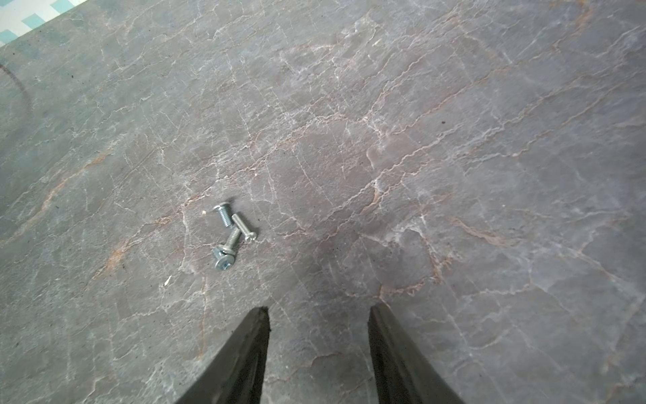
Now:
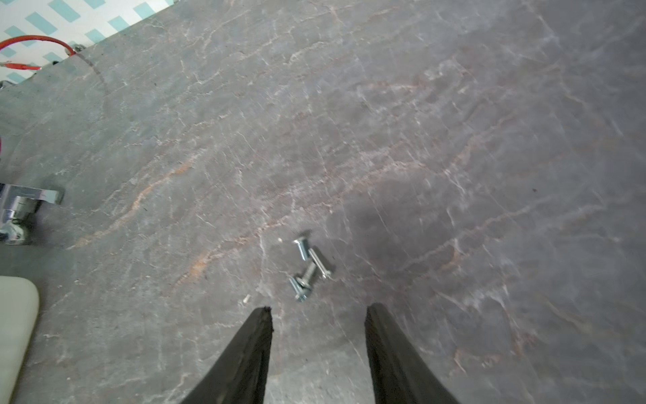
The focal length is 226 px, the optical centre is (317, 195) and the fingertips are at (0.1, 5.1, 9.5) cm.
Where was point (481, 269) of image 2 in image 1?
[400, 204]
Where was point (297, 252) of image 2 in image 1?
[220, 219]
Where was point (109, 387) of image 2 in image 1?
out of view
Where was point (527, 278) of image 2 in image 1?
[441, 205]
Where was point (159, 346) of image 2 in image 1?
[68, 354]
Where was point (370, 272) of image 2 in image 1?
[296, 227]
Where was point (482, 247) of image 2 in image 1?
[400, 183]
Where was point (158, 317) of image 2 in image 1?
[68, 321]
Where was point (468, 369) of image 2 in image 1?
[392, 303]
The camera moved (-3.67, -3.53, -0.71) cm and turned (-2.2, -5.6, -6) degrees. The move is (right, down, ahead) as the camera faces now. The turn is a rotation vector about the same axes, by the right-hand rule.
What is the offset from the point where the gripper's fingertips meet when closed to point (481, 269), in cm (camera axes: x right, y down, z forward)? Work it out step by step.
Same point in image 1: (400, 204)
Lens distortion: small
With the camera's turn undone = (400, 204) rotated by (2.2, 5.6, 6) degrees = (425, 206)
Parallax in y = 206 - 269 = -63 px
Pixels from centre = 206 - 195 = 11 px
Depth = (focal length * move down - pixels from centre * move ahead) / parallax = (226 * (-3.53) - 11 * (-0.71)) / (-63) = (-797.78 - (-7.81)) / (-63) = -789.97 / (-63) = 12.5 cm
Right of the camera ~ 9.1 cm
Down from the camera ~ 3.8 cm
From the fingertips = (right, down, depth) - fingertips = (9.1, 3.8, 12.5) - (0.1, 5.1, 9.5) = (9.0, -1.3, 3.0) cm
Between the fingers? no
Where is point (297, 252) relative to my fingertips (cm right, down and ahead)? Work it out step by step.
Same point in image 1: (220, 219)
Lens distortion: small
With the camera's turn undone = (220, 219) rotated by (2.2, 5.6, 6) degrees = (244, 201)
Parallax in x = 244 - 297 = -53 px
Pixels from centre = 244 - 317 = -73 px
Depth = (focal length * move right - pixels from centre * move ahead) / parallax = (226 * (-3.67) - (-73) * (-0.71)) / (-53) = (-829.42 - 51.83) / (-53) = -881.25 / (-53) = 16.6 cm
Right of the camera ~ -1.5 cm
Down from the camera ~ 3.9 cm
From the fingertips = (right, down, depth) - fingertips = (-1.5, 3.9, 16.6) - (0.1, 5.1, 9.5) = (-1.6, -1.2, 7.1) cm
Between the fingers? no
